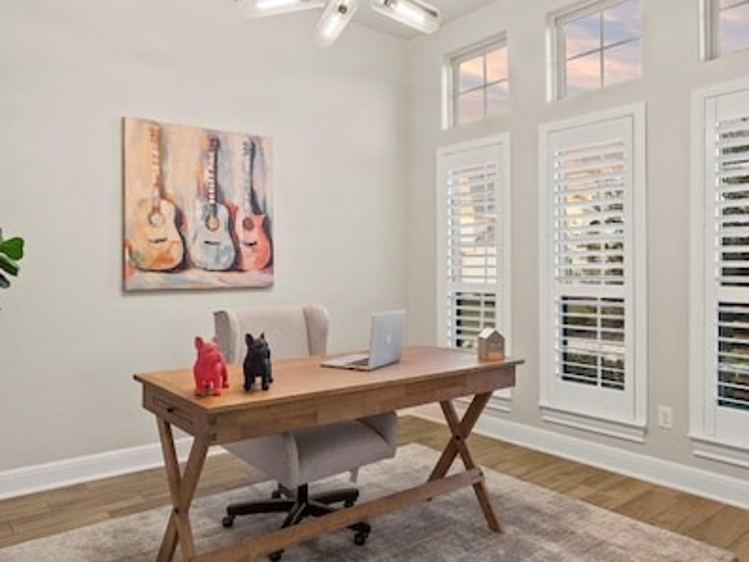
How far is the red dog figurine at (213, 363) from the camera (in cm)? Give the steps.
Edge pixels: (210, 339), (209, 396)
True span ≈ 19.4 cm
Span in pixels = √((210 - 209)² + (396 - 339)²) = 57 px
Focal length ≈ 590 px
Distance from the camera = focal length · true span / span in pixels = 590 · 19.4 / 57 = 200.8 cm
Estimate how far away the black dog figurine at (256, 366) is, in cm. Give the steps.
Edge pixels: (261, 332), (263, 390)
True span ≈ 20.4 cm
Span in pixels = √((263 - 261)² + (390 - 332)²) = 58 px
Distance from the camera = focal length · true span / span in pixels = 590 · 20.4 / 58 = 207.5 cm
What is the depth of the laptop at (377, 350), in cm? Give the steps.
Edge pixels: (342, 369), (402, 311)
True span ≈ 36.0 cm
Span in pixels = √((402 - 342)² + (369 - 311)²) = 83 px
Distance from the camera = focal length · true span / span in pixels = 590 · 36.0 / 83 = 255.9 cm
